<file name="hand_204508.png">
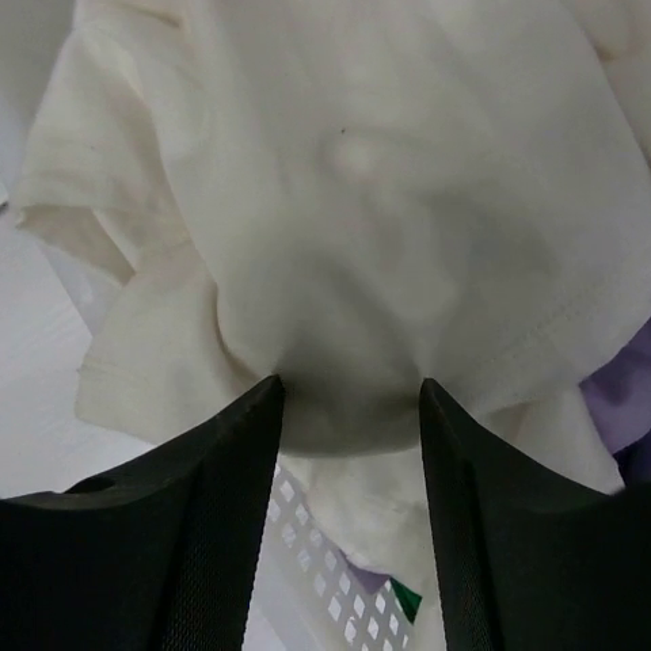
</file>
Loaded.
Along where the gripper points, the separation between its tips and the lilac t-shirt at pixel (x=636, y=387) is 1.9 cm.
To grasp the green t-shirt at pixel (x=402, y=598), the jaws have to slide right.
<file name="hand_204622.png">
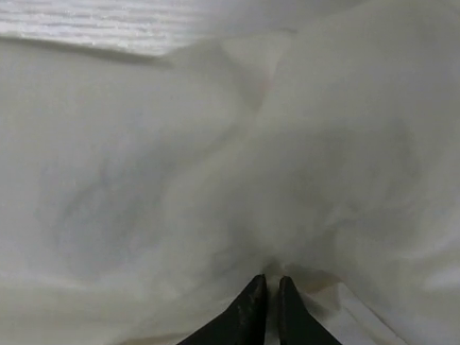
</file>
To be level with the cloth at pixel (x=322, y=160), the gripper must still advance 2.3 cm.
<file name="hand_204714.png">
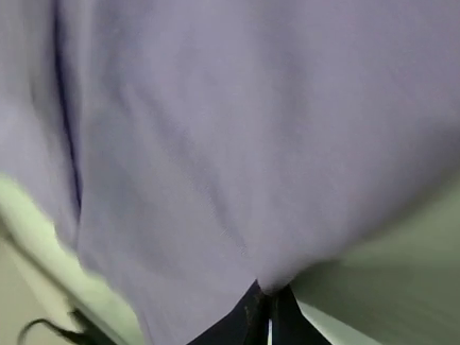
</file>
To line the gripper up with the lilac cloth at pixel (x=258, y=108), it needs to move 0.2 cm left.
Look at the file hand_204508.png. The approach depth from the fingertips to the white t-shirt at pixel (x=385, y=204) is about 2.9 cm.
